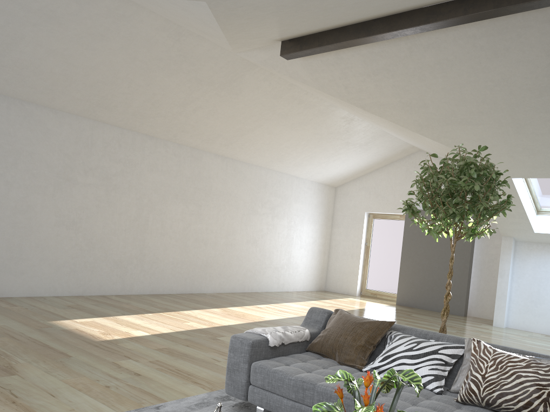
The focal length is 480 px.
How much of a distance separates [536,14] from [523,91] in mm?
1089

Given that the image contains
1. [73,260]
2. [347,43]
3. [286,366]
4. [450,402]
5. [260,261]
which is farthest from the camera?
[260,261]

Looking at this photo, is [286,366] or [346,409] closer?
[346,409]

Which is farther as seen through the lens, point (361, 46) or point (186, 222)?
point (186, 222)

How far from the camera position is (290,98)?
819cm

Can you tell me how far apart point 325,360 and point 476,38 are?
3.80 metres

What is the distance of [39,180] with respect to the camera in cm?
726

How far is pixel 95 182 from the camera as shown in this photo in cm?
788

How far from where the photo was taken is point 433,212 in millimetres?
3343

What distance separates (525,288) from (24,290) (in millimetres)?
8407

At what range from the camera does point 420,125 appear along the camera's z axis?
6.70m

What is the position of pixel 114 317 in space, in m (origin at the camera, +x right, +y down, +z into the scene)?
(-2.03, 1.42, 6.12)

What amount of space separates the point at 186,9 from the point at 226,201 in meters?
5.82

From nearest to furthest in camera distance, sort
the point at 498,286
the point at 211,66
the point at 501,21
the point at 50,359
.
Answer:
the point at 50,359, the point at 501,21, the point at 211,66, the point at 498,286

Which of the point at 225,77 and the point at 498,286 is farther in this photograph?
the point at 498,286

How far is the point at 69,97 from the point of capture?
7209 mm

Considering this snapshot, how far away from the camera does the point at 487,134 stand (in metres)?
6.34

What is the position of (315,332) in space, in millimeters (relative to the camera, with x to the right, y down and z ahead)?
(301, 940, 3488)

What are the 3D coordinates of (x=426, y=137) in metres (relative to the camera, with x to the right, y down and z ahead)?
(2.21, -0.99, 6.95)

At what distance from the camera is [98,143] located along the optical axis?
312 inches

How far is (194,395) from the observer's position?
344 cm

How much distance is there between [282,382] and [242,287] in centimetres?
762

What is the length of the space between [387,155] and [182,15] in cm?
722
